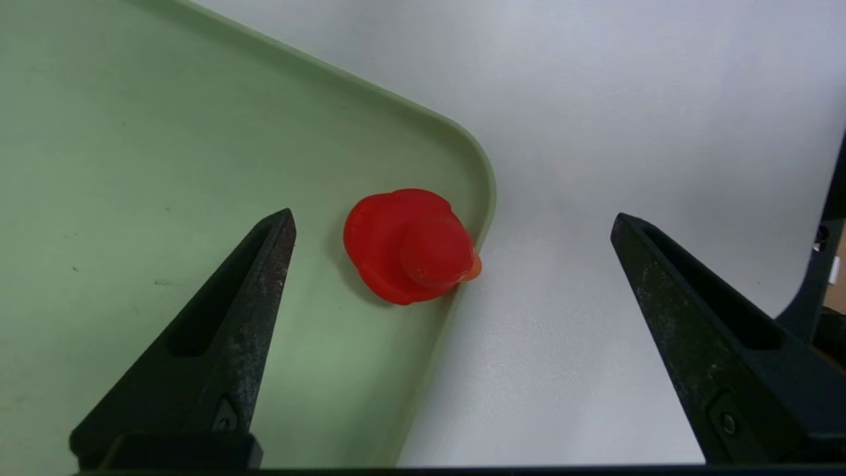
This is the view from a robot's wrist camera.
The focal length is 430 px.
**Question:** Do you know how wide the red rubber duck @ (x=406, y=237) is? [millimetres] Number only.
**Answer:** 43

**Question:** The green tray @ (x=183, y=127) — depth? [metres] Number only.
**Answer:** 0.180

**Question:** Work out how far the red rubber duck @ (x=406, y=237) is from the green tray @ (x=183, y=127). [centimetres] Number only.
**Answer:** 10.9

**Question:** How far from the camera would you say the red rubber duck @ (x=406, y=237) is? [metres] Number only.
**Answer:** 0.156

